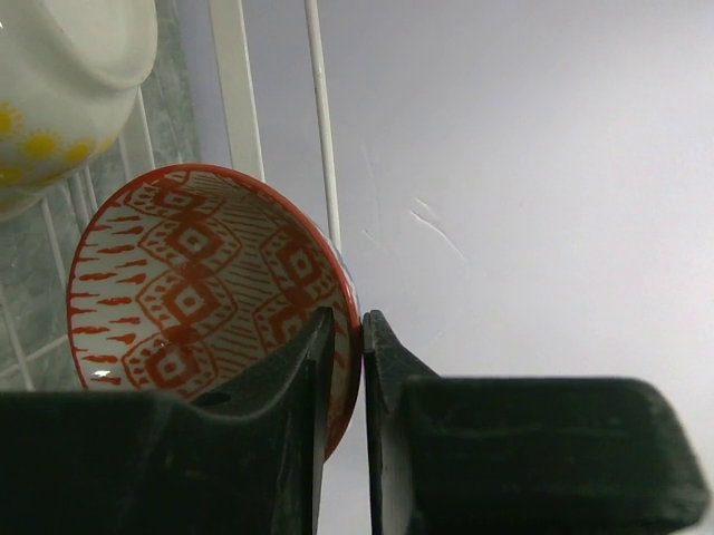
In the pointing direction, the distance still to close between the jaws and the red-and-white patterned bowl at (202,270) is 3 centimeters.
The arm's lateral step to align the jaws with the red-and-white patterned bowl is 6 centimeters to the left.
